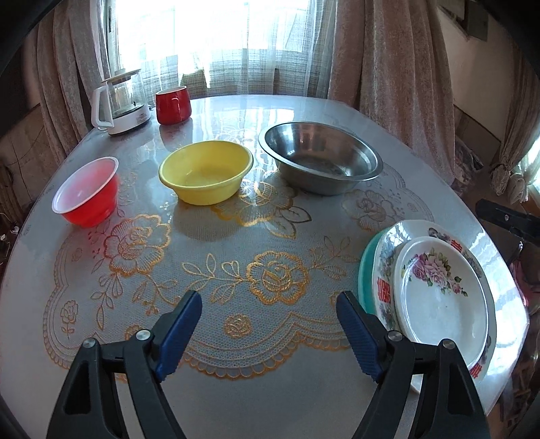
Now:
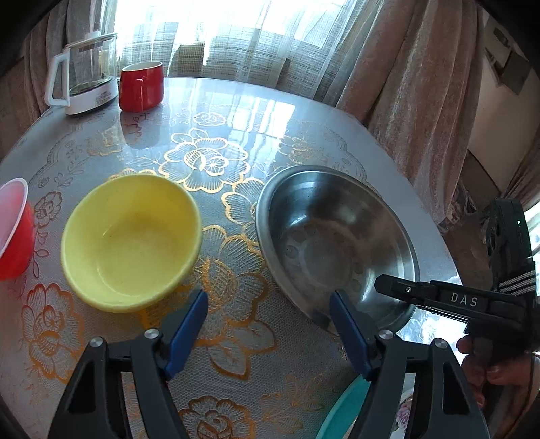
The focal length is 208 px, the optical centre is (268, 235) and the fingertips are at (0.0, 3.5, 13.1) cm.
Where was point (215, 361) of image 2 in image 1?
[270, 229]
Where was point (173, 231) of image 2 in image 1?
[232, 168]
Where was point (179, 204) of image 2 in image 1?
[235, 150]
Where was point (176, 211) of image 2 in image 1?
[233, 155]
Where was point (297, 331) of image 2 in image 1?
[323, 211]
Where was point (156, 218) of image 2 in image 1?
[218, 166]
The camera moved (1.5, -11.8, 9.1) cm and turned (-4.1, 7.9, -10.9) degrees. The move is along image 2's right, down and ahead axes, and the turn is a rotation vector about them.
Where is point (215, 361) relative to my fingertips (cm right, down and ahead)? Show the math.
Match in image 1: (270, 229)
Lens distortion: too large to triangulate
Depth by eye ~ 13.0 cm
Right of the camera ~ -3.9 cm
Down from the camera ~ 9.3 cm
From the fingertips = (right, down, depth) - fingertips = (-3.9, 9.3, 13.0) - (0.0, 3.5, 13.1) = (-3.9, 5.8, -0.1) cm
Is that point where the fingertips would close? no
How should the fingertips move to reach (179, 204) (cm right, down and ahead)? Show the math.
Match in image 1: (235, 150)
Lens distortion: too large to triangulate
Depth by eye ~ 15.3 cm
Right of the camera ~ -7.0 cm
Down from the camera ~ -2.5 cm
From the fingertips = (right, down, depth) - fingertips = (-7.0, -2.5, 15.3) - (0.0, 3.5, 13.1) = (-7.0, -6.0, 2.2) cm
Is that point where the fingertips would close? no
